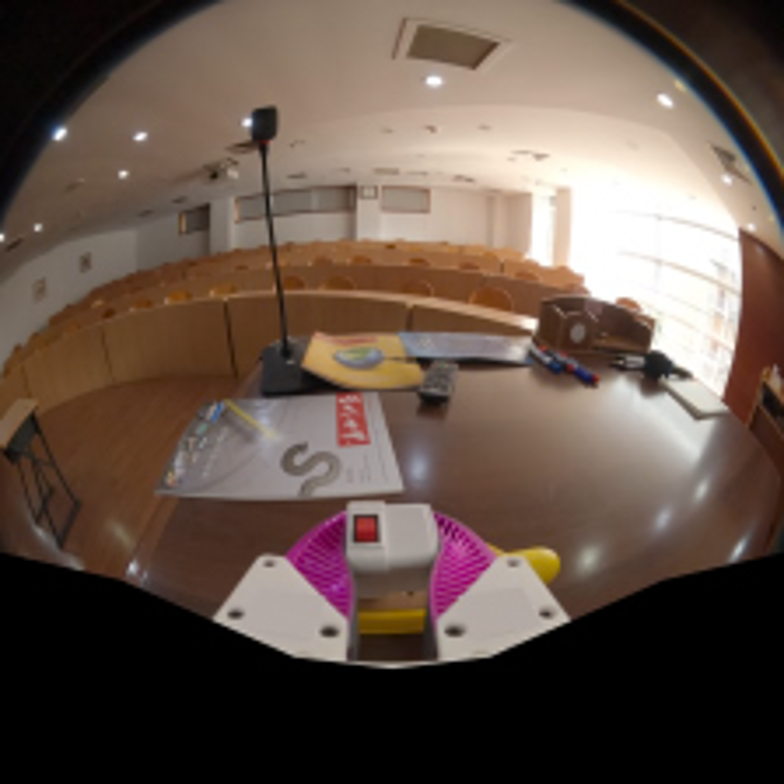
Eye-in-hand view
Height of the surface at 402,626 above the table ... 2.0 centimetres
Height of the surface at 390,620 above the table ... 3.0 centimetres
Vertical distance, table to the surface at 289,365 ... 2.8 centimetres
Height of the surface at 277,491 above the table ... 0.0 centimetres
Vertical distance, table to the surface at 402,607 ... 3.7 centimetres
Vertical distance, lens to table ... 22.6 centimetres
